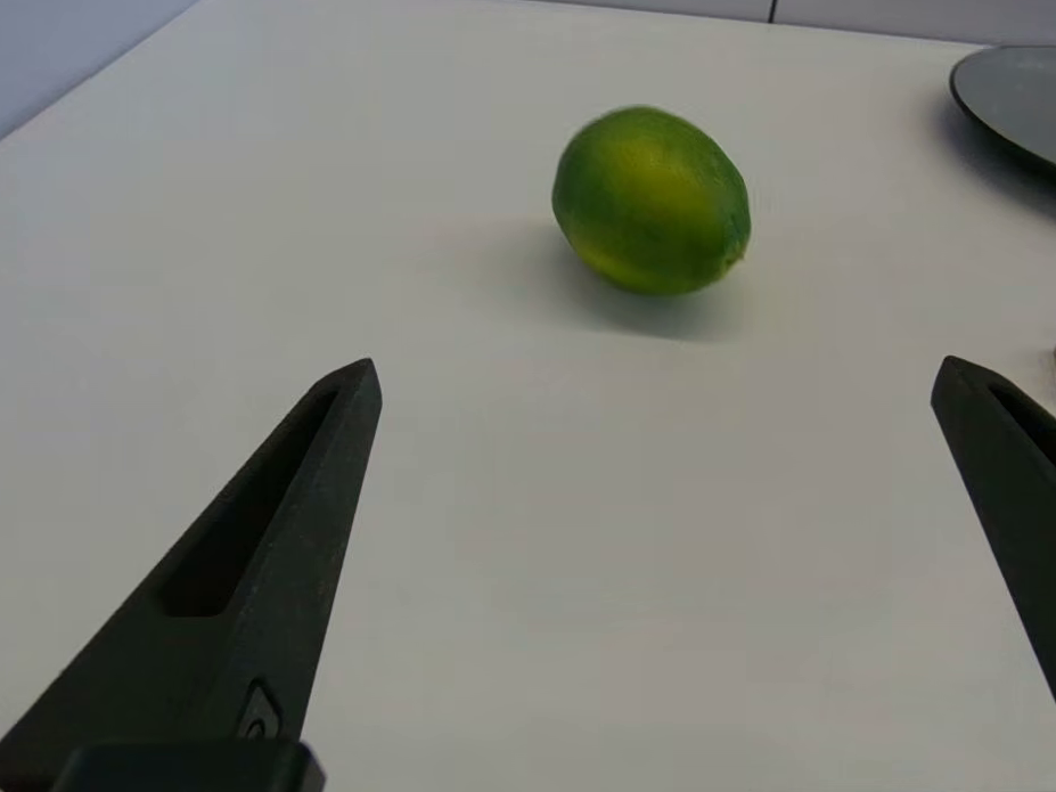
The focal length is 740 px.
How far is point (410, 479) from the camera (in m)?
0.23
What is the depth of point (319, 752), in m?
0.17
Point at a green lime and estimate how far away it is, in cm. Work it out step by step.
Location: (648, 201)
Edge pixels: (578, 131), (722, 275)
Span in the image = sqrt((722 - 578)^2 + (275 - 131)^2) = 204 px
Actual span: about 7.6 cm
Depth = focal length * actual span / span in the image = 740 * 7.6 / 204 = 27.6 cm
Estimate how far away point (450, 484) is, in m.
0.23
